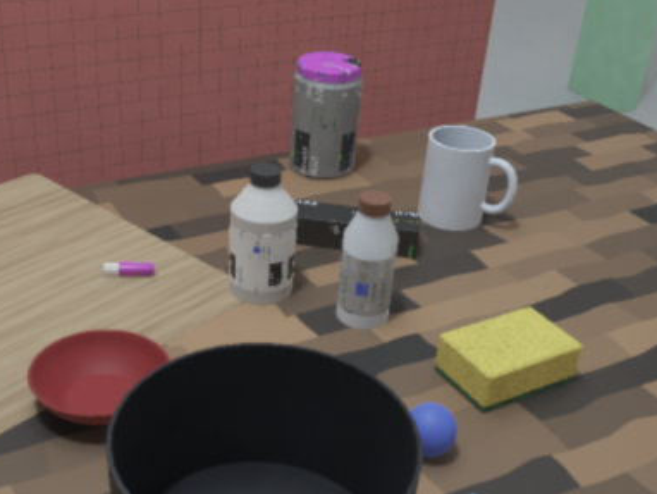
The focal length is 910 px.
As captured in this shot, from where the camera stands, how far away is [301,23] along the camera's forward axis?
1.503 m

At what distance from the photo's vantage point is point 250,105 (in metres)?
1.524

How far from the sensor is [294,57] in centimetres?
152.6

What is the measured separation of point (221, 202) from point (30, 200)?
22.7cm

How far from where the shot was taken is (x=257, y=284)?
903 millimetres

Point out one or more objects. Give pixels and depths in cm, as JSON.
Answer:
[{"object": "mug", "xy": [460, 178], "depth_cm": 105.4}, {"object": "bottle", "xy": [367, 264], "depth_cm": 85.7}, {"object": "ball", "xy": [435, 427], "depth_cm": 71.7}, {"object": "plug", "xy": [129, 269], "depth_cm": 93.4}]

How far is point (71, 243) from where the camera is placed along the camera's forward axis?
99.1cm

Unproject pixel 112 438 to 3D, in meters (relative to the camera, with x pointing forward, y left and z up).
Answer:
(0.569, 0.137, -0.121)

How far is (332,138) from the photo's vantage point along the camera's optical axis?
1.149m

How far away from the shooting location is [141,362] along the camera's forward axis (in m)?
0.791

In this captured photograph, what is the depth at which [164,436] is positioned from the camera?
25.79 inches

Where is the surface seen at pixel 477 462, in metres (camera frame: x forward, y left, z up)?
(0.741, -0.120, -0.174)
